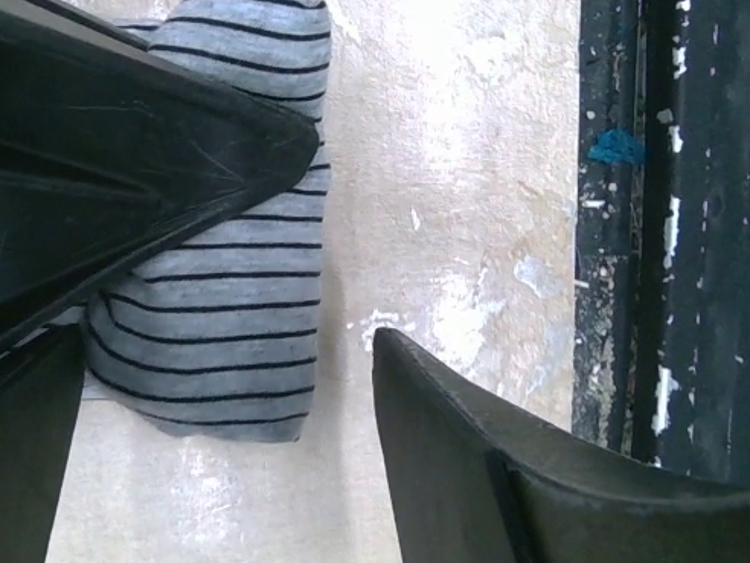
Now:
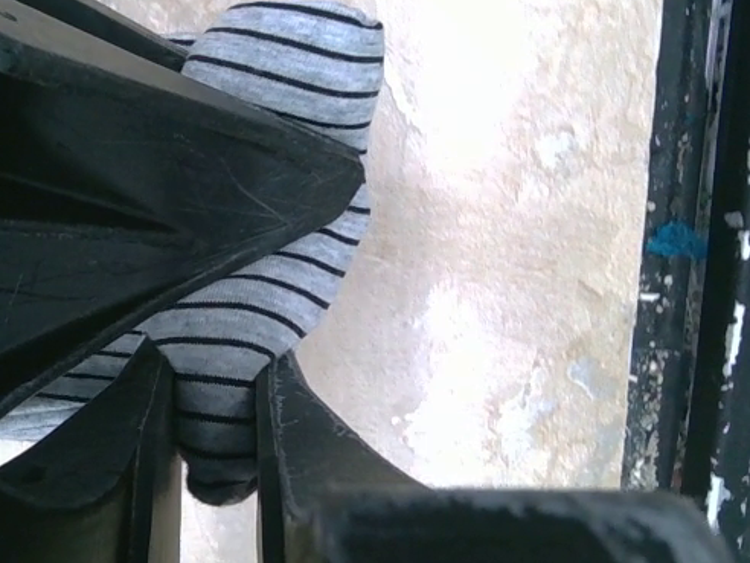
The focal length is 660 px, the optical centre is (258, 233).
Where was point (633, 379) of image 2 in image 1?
[583, 283]
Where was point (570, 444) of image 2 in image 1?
[521, 343]
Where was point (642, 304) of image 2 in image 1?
[587, 209]
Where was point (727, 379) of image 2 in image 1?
[668, 271]
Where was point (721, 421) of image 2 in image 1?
[665, 313]
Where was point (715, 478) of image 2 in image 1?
[663, 369]
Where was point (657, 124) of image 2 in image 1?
[588, 31]
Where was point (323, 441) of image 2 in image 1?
on the gripper
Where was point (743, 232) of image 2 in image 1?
[673, 127]
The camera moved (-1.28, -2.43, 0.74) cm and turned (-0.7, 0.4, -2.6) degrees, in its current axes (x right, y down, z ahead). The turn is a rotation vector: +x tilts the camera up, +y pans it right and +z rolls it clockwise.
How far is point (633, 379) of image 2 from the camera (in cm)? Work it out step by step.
Same point in image 1: (583, 283)
Lens distortion: small
Without the rotation = (583, 283) rotated by (0.7, -0.4, 2.6) degrees = (575, 289)
Shift in y = 289 - 379 = -90 px
Pixels from centre = 289 - 233 = 56 px
Depth = (focal length * move down - pixels from centre * move ahead) / shift = (660 * (-2.43) - 56 * 0.74) / (-90) = (-1603.8 - 41.44) / (-90) = -1645.24 / (-90) = 18.3 cm
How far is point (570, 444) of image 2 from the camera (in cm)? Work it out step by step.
Same point in image 1: (521, 343)
Lens distortion: small
Without the rotation = (521, 343) rotated by (0.7, -0.4, 2.6) degrees = (510, 346)
Shift in y = 346 - 444 = -98 px
Pixels from centre = 346 - 233 = 113 px
Depth = (focal length * move down - pixels from centre * move ahead) / shift = (660 * (-2.43) - 113 * 0.74) / (-98) = (-1603.8 - 83.62) / (-98) = -1687.42 / (-98) = 17.2 cm
